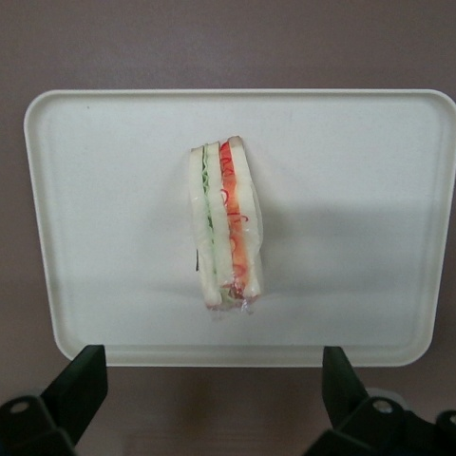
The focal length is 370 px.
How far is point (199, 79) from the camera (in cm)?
31.2
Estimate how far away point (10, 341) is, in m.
0.381
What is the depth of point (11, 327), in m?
0.376
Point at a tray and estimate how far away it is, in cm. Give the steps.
Position in the image: (352, 166)
Edges: (39, 228), (446, 228)
Size in pixels = 446 − 39 = 407 px
Physical size ≈ 38.0 cm
Depth = focal length × physical size ÷ size in pixels = 370 × 38.0 ÷ 407 = 34.5 cm
